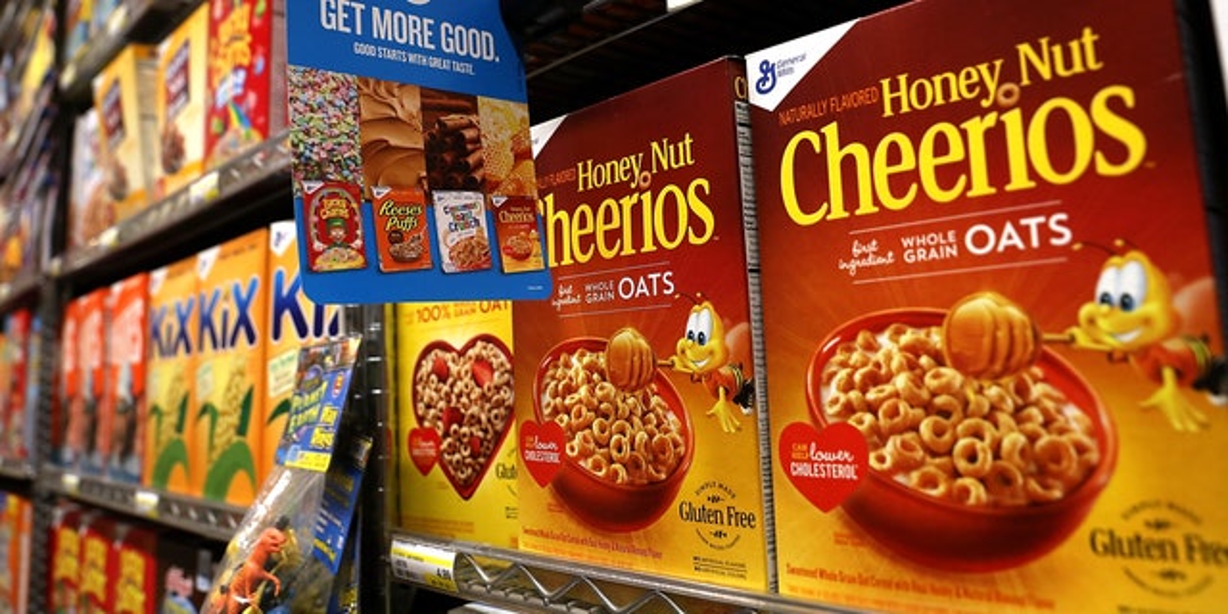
| depth offset the cereal box at pixel <645, 340> relative to the spot at <1060, 463> | 6.5 inches. |
| the spot at <918, 524> distance from viewpoint | 21.1 inches. |
| the spot at <384, 478> observed depth | 34.0 inches. |
| lens-to-spot at <774, 482> distance | 23.4 inches. |
| Euclidean the spot at <384, 478>–the cereal box at pixel <645, 340> | 12.1 inches. |
